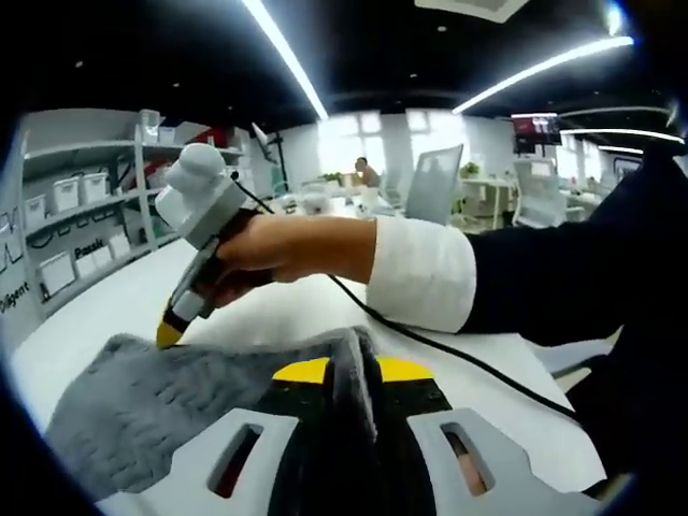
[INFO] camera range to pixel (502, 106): 368.5 cm
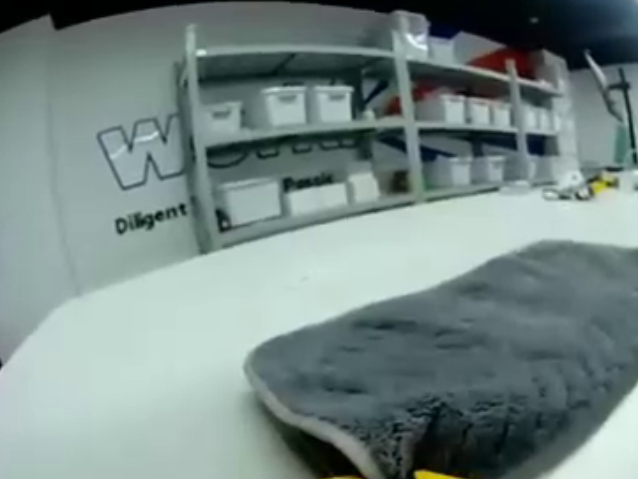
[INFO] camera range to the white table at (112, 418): 22.9 cm
